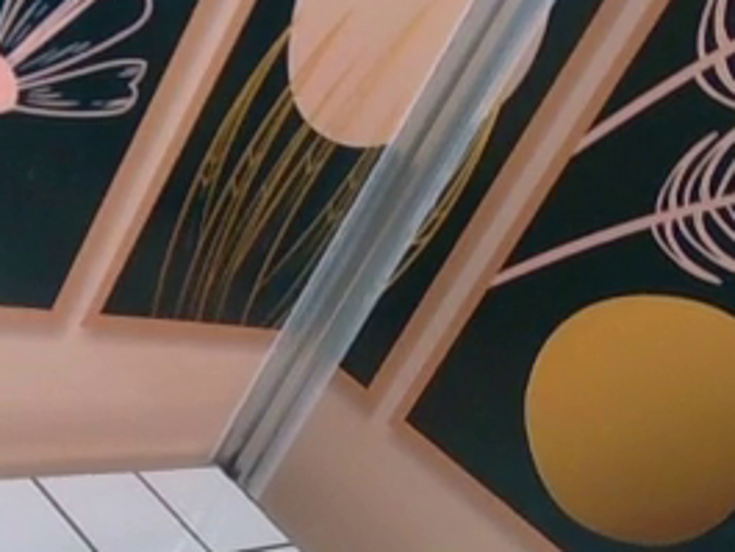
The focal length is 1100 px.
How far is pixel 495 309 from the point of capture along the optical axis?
861 mm

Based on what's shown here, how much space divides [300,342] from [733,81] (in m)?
0.374

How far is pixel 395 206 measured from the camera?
2.921 ft

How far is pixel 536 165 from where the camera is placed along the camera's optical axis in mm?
855

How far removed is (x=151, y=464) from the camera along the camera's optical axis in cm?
85.7

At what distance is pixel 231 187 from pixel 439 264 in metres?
0.201

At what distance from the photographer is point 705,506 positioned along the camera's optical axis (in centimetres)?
76.5

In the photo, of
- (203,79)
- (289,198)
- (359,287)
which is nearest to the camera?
(203,79)

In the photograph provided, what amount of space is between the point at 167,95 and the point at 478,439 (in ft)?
1.188

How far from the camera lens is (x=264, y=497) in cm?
94.9

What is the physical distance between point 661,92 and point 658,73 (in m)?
0.014

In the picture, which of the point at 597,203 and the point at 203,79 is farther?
the point at 597,203

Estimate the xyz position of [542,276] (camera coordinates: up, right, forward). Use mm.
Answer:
(-2, 128, 844)

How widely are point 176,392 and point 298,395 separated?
11.9cm

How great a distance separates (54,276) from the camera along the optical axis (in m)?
0.686

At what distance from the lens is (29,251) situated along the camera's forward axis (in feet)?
2.165

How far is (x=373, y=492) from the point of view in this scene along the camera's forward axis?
0.902m

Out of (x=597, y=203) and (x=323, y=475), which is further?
(x=323, y=475)

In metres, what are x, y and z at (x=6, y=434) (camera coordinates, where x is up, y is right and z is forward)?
(-0.108, -0.249, 0.730)

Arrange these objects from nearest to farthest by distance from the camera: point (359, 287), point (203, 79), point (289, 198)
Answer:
1. point (203, 79)
2. point (289, 198)
3. point (359, 287)

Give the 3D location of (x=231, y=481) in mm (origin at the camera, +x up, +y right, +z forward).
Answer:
(-167, -111, 875)

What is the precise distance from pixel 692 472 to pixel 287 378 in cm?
33.2
